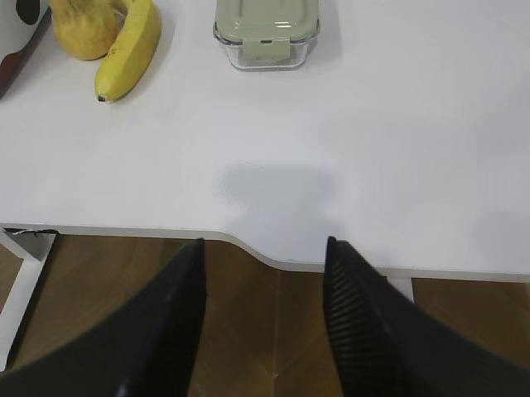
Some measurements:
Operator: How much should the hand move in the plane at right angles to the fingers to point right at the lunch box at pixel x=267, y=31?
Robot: For the TCP to aim directly at the lunch box, the required in-plane correction is 0.4 in right and 1.7 in up.
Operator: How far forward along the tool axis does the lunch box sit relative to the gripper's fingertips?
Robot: The gripper's remaining advance to be level with the lunch box is 12.5 in.
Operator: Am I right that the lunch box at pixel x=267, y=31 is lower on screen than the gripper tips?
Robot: No.
